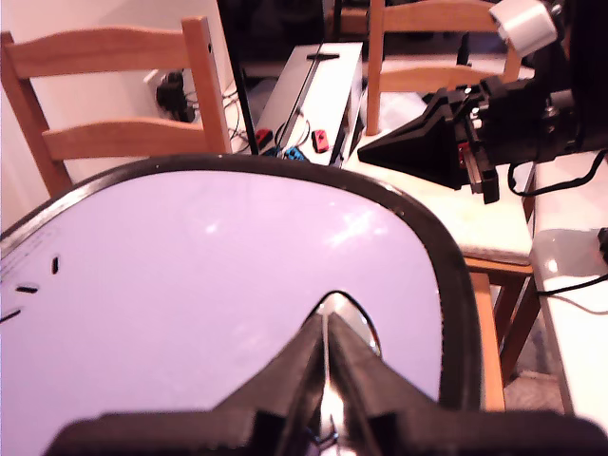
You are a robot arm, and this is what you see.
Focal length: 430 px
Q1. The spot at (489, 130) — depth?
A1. 0.364m

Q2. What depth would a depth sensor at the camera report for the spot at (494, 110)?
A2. 0.358m

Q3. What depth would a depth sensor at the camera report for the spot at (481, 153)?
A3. 0.355m

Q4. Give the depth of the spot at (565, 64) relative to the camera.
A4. 0.321m

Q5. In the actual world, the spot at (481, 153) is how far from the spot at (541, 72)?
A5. 0.073m

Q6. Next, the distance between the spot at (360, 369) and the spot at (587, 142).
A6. 0.336m

